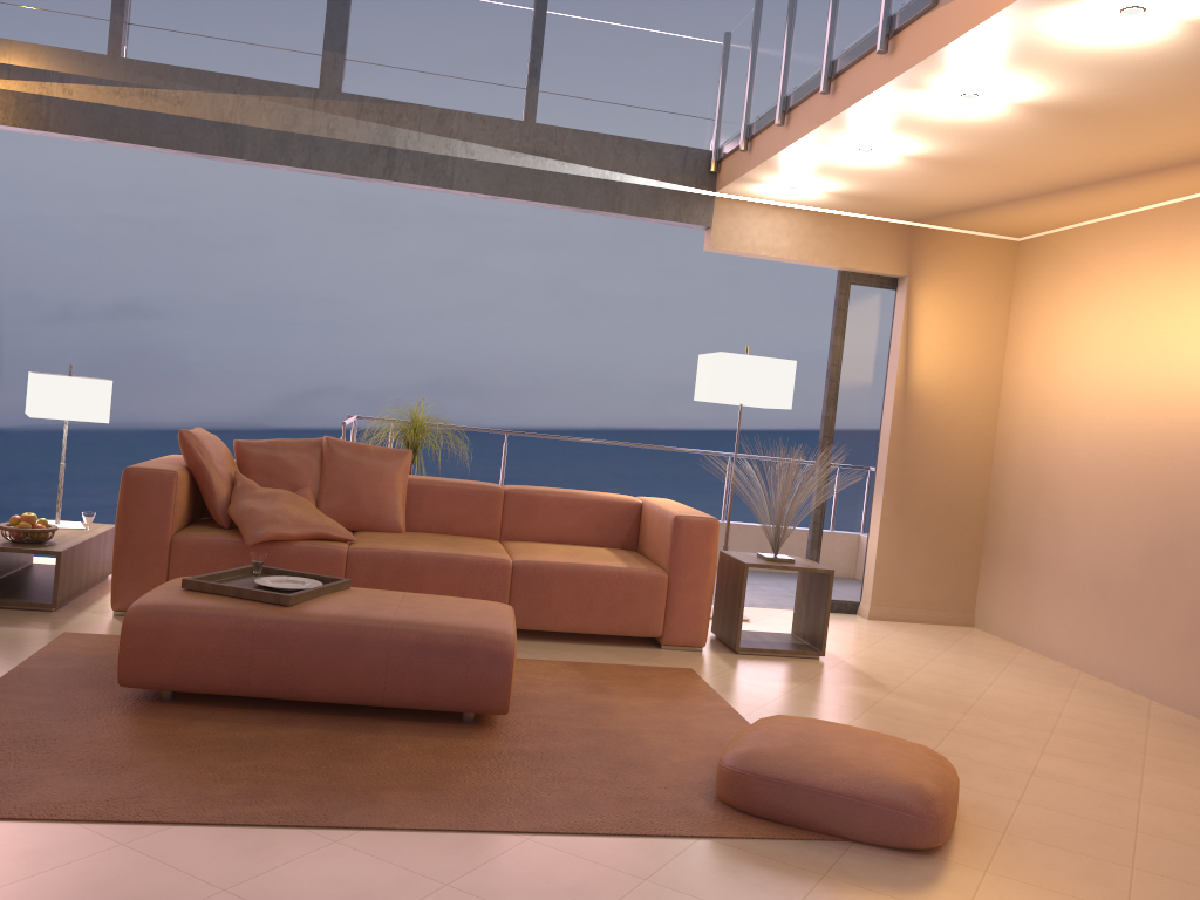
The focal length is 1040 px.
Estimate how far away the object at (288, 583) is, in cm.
379.2
